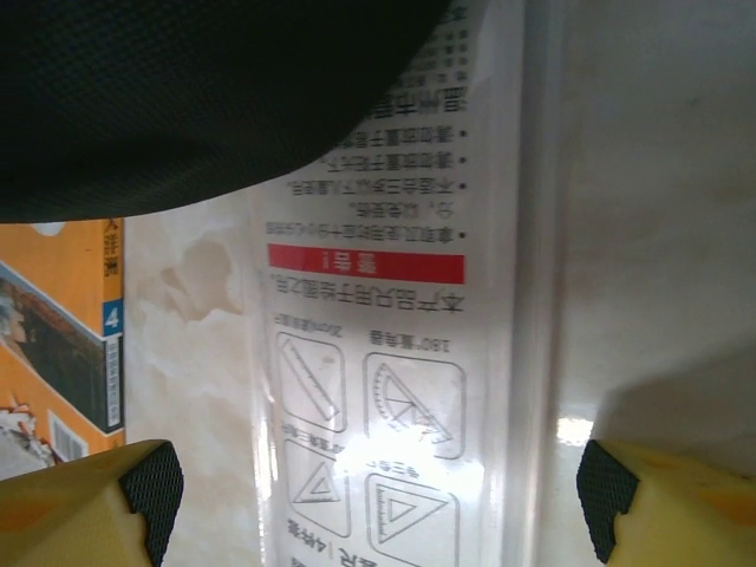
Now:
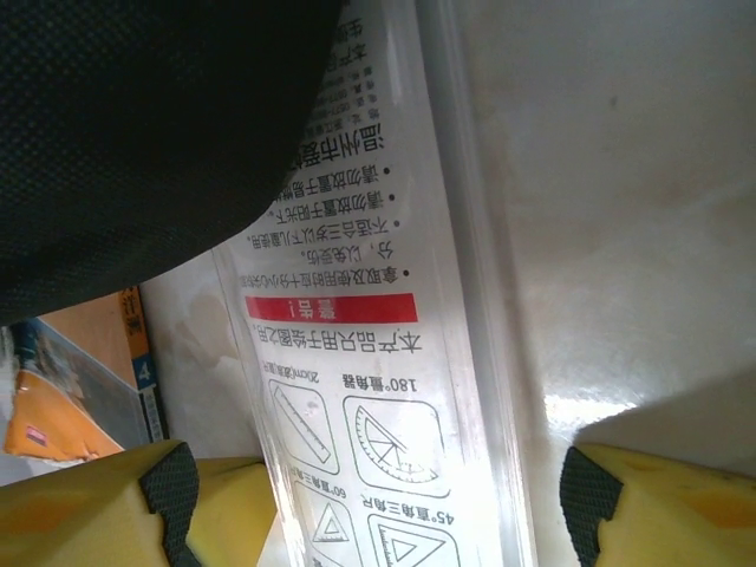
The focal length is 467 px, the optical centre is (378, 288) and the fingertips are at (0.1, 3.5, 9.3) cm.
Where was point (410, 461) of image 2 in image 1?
[426, 421]
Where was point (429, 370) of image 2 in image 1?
[466, 332]
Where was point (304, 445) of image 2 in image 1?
[306, 402]
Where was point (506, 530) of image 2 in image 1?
[509, 496]
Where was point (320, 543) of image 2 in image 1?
[303, 504]
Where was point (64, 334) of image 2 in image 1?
[15, 270]
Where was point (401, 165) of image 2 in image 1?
[479, 130]
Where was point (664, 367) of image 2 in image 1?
[689, 346]
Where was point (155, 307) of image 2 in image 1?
[138, 250]
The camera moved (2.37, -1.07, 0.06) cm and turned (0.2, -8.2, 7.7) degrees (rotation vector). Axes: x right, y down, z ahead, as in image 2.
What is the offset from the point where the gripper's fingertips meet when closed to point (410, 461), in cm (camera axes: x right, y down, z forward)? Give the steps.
Same point in image 1: (426, 421)
Lens distortion: small
With the camera's turn undone = (426, 421) rotated by (-0.2, 8.2, -7.7) degrees = (513, 414)
Parallax in x = 513 − 410 = 103 px
Pixels from centre = 513 − 378 = 135 px
Depth = (focal length × move right − pixels from centre × move ahead) / parallax = (467 × 2.37 − 135 × 0.06) / 103 = (1106.79 − 8.1) / 103 = 1098.69 / 103 = 10.7 cm
Right of the camera = (x − centre x) × depth / focal length = (410 − 378) × 10.7 / 467 = 0.7 cm
Down from the camera = (y − centre y) × depth / focal length = (461 − 288) × 10.7 / 467 = 4.0 cm
From the fingertips = (right, down, depth) − fingertips = (0.7, 4.0, 10.7) − (0.1, 3.5, 9.3) = (0.6, 0.5, 1.4) cm
Between the fingers? maybe
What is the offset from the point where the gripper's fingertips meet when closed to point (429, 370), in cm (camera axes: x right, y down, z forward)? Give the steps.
Same point in image 1: (466, 332)
Lens distortion: small
With the camera's turn undone = (466, 332) rotated by (-0.2, 8.2, -7.7) degrees = (543, 318)
Parallax in x = 543 − 429 = 114 px
Pixels from centre = 543 − 378 = 165 px
Depth = (focal length × move right − pixels from centre × move ahead) / parallax = (467 × 2.37 − 165 × 0.06) / 114 = (1106.79 − 9.9) / 114 = 1096.89 / 114 = 9.6 cm
Right of the camera = (x − centre x) × depth / focal length = (429 − 378) × 9.6 / 467 = 1.0 cm
Down from the camera = (y − centre y) × depth / focal length = (370 − 288) × 9.6 / 467 = 1.7 cm
From the fingertips = (right, down, depth) − fingertips = (1.0, 1.7, 9.6) − (0.1, 3.5, 9.3) = (0.9, -1.8, 0.3) cm
Between the fingers? maybe
